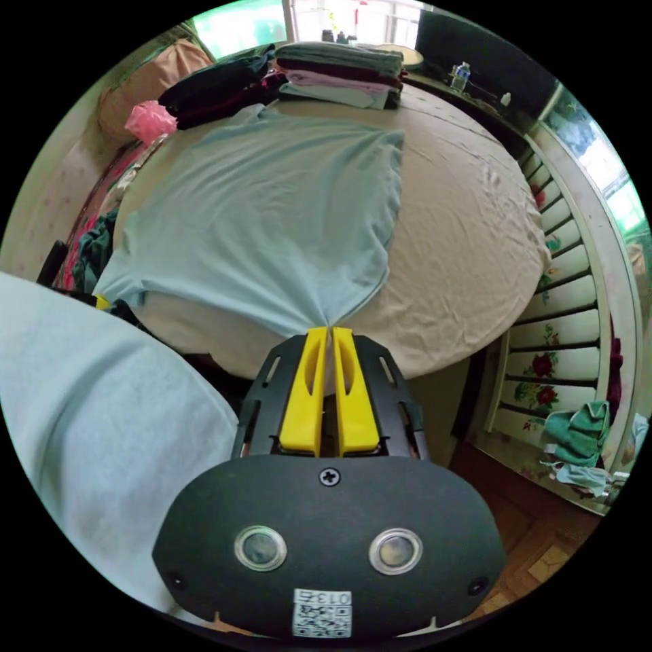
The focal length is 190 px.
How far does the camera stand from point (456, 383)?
94.9 cm

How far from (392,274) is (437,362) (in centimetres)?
12.4

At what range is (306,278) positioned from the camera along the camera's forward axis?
0.723 feet

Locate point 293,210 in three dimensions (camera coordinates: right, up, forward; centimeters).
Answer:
(-4.7, 16.6, 23.3)

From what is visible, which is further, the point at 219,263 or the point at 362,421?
the point at 219,263

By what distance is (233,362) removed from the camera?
217mm

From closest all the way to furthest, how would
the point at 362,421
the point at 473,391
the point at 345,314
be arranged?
the point at 362,421 → the point at 345,314 → the point at 473,391

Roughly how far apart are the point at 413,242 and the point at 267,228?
0.662ft

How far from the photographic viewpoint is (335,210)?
0.232 m

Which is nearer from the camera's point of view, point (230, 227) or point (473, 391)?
point (230, 227)

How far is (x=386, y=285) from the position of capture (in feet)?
0.727

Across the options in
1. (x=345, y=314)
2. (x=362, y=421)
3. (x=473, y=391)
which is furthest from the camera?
(x=473, y=391)

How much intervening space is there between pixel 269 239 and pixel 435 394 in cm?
111.8

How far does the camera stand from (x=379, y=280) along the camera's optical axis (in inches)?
8.53

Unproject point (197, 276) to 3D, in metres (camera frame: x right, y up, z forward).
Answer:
(-0.185, 0.077, 0.227)

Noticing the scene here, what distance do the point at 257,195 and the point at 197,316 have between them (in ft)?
0.657

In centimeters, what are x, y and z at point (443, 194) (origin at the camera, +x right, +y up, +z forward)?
(20.1, 23.2, 24.0)

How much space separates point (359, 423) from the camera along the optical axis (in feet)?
0.208

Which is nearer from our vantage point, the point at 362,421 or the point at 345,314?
the point at 362,421

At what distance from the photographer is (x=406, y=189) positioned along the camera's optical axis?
0.239 meters

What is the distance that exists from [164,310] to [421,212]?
42.0 centimetres

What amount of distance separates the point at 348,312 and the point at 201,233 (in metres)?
0.255

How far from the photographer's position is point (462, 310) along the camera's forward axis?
21.7 centimetres
